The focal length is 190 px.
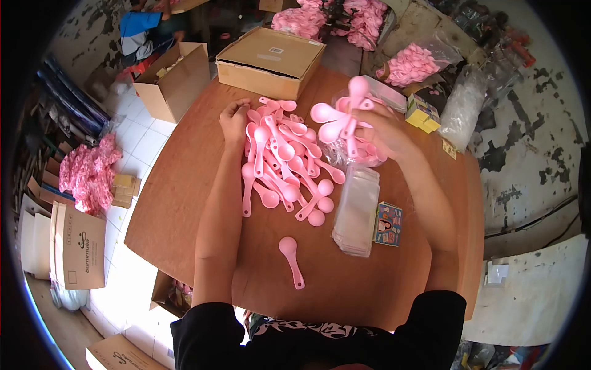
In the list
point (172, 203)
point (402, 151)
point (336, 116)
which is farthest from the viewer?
point (172, 203)

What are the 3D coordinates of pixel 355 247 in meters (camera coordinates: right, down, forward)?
(0.112, 0.123, 0.390)

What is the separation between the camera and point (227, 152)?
0.36m

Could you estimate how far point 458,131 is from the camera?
1.835ft

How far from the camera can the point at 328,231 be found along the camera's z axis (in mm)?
412

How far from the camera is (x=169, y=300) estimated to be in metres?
0.76

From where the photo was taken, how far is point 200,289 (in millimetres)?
234

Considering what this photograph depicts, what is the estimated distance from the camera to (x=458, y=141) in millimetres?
599

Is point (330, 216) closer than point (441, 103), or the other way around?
point (330, 216)

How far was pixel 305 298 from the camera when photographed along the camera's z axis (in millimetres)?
361

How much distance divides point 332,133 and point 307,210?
6.69 inches

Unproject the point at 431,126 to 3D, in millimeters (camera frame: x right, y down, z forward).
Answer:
(483, -242, 573)

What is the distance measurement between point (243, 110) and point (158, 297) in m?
0.98

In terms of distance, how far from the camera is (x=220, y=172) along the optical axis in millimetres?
344

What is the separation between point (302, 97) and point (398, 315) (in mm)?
674

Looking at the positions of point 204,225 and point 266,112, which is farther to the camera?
point 266,112

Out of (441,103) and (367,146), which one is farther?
(441,103)

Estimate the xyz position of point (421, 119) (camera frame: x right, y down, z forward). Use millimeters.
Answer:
(430, -260, 567)

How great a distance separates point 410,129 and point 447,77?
56.9cm

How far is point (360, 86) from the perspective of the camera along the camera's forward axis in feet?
0.90

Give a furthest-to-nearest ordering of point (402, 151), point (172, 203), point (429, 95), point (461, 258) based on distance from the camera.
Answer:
point (429, 95) → point (461, 258) → point (172, 203) → point (402, 151)

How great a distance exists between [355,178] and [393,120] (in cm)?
19.9

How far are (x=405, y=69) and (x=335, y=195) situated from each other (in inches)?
23.18
